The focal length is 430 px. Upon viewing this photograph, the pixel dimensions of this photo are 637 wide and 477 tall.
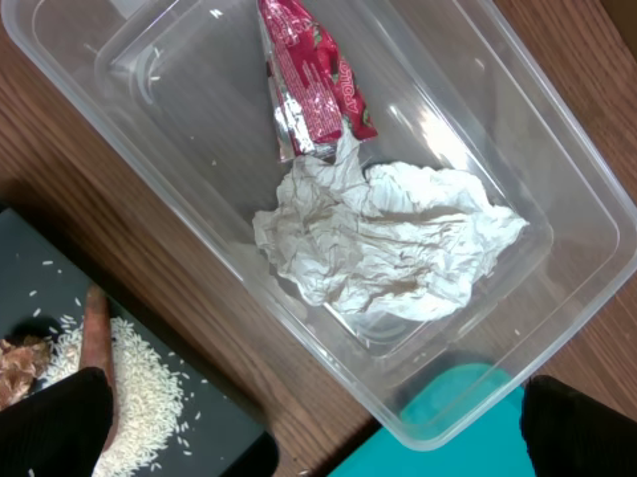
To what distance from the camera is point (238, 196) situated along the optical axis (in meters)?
0.31

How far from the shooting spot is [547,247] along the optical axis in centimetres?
33.9

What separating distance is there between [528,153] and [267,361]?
9.97 inches

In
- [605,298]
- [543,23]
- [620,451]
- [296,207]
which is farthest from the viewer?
[543,23]

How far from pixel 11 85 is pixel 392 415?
32.1cm

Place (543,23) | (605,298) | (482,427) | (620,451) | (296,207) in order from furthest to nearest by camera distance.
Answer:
1. (482,427)
2. (543,23)
3. (296,207)
4. (605,298)
5. (620,451)

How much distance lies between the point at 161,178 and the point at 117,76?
0.12 meters

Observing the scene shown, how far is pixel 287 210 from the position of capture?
0.984 ft

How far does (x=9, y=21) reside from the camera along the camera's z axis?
0.627 feet

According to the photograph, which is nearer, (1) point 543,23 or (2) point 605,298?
(2) point 605,298

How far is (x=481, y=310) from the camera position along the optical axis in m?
0.34

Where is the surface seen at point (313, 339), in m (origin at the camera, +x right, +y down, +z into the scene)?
(-0.003, 0.057, 0.243)

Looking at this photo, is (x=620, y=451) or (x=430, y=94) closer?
(x=620, y=451)

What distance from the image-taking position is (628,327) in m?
0.37

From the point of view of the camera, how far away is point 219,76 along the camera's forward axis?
296mm

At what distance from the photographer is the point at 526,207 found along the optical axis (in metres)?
0.33

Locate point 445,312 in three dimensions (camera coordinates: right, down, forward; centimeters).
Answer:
(8.8, 5.1, 29.9)

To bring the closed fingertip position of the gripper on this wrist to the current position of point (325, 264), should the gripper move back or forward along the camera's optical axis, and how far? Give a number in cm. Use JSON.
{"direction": "forward", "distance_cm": 19.3}

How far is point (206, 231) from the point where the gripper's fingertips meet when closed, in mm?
139

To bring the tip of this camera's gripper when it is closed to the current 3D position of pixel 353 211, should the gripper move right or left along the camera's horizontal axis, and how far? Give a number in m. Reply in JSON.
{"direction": "right", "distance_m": 0.024}

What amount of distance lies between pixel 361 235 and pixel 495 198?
11.7 cm

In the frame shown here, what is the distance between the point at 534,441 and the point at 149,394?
0.29 metres

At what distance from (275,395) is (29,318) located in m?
0.19

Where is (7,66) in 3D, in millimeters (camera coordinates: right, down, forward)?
(-206, -114, 284)

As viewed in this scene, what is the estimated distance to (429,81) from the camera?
0.32 meters

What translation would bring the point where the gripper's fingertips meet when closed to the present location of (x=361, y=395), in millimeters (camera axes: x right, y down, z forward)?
(24, 51, 138)
